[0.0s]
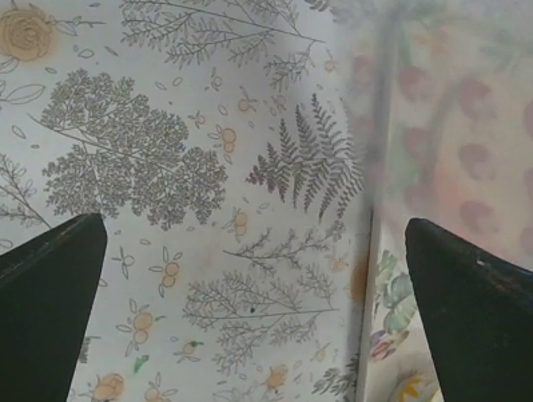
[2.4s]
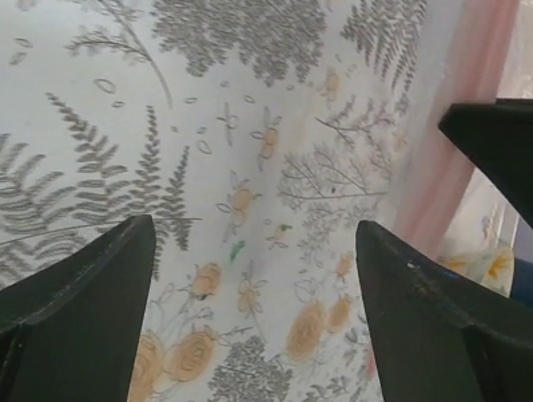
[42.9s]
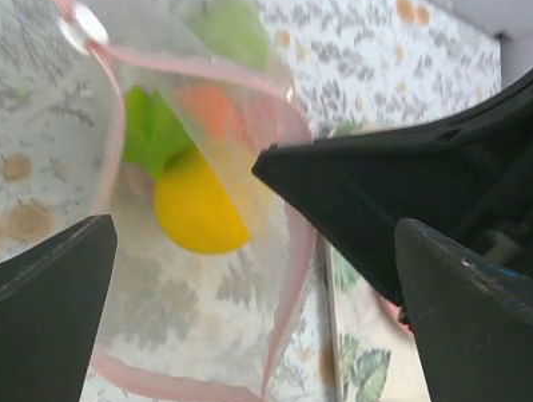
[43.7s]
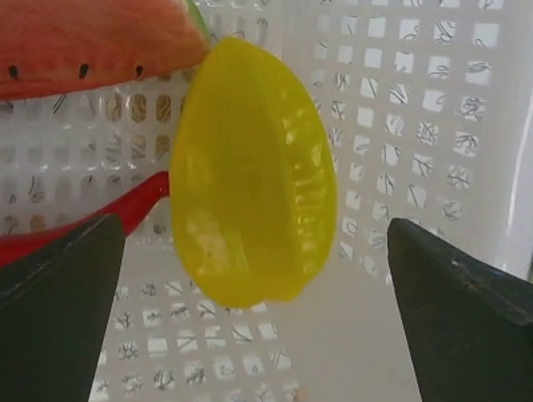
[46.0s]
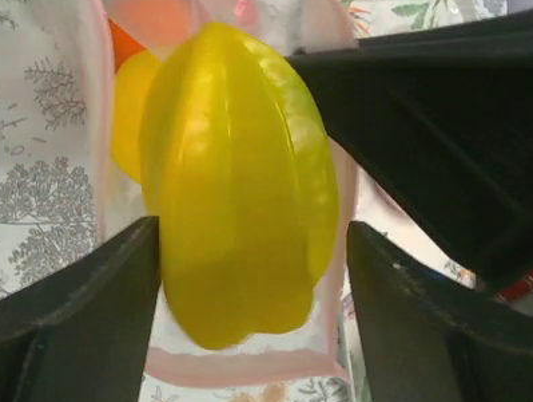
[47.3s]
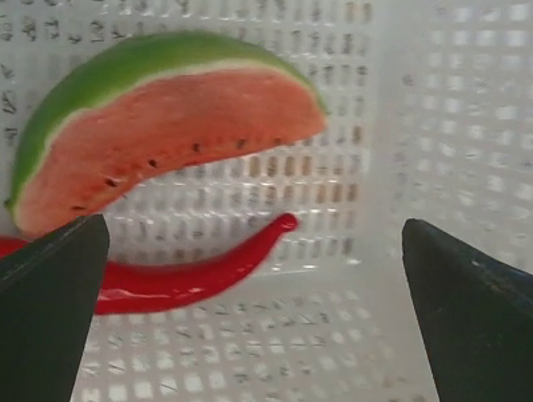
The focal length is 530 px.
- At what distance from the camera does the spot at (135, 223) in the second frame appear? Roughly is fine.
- 137 millimeters.
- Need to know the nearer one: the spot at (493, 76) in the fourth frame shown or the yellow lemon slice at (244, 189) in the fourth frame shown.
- The spot at (493, 76) in the fourth frame shown.
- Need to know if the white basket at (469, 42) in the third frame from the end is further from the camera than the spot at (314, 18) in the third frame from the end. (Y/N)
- N.
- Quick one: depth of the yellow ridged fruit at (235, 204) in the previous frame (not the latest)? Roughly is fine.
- 134 millimeters.
